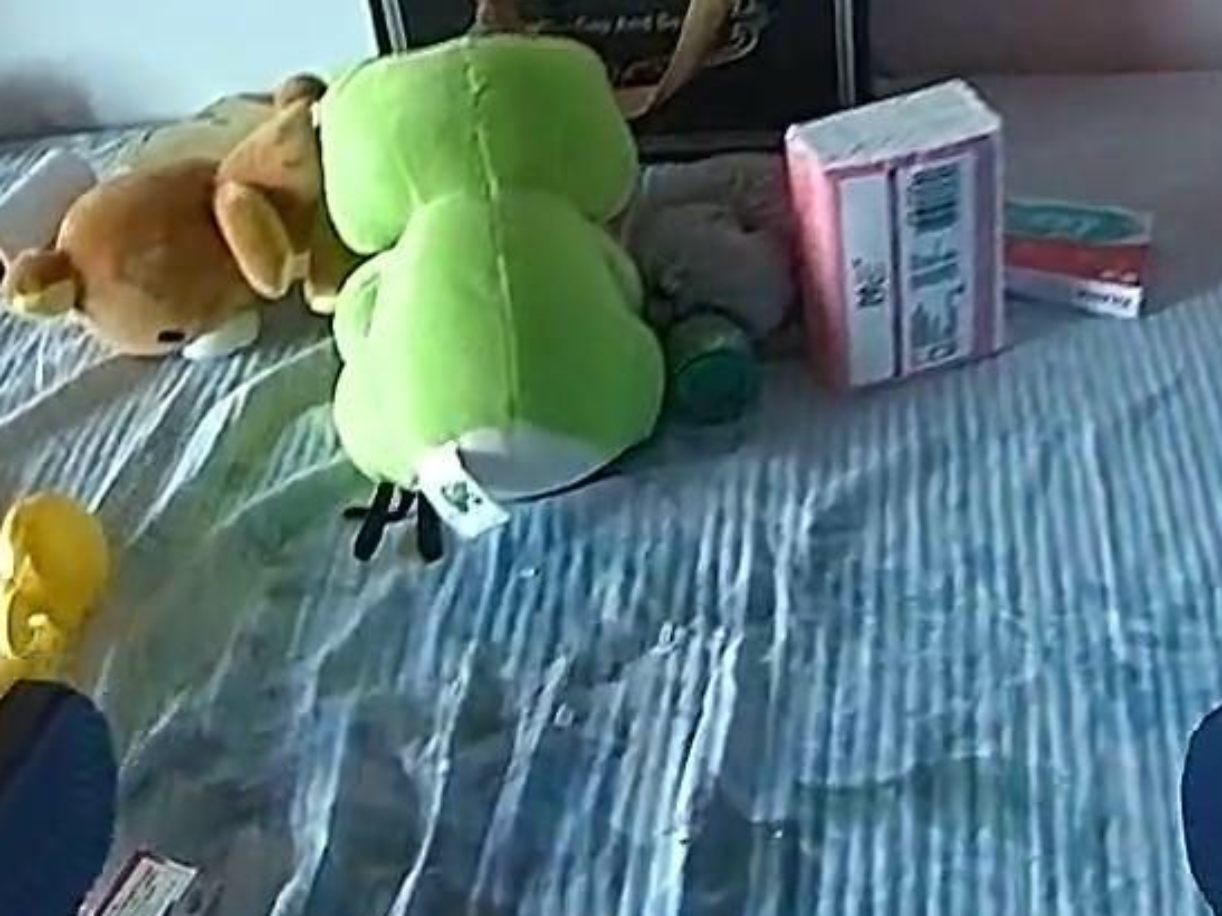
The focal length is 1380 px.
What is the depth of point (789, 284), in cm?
62.1
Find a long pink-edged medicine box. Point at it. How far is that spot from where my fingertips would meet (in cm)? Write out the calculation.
Where the fingertips would meet: pixel (648, 691), depth: about 12.9 cm
Long pink-edged medicine box: pixel (892, 186), depth: about 55.9 cm
Forward = object depth - fingertip depth = 55.9 - 12.9 = 43.0 cm
Right of the fingertips: about 10.4 cm
Down from the fingertips: about -8.8 cm
Straight-line distance = sqrt(forward^2 + right^2 + down^2) = sqrt(43.0^2 + 10.4^2 + (-8.8)^2) = 45.1 cm
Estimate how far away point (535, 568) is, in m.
0.547
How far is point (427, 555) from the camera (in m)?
0.557
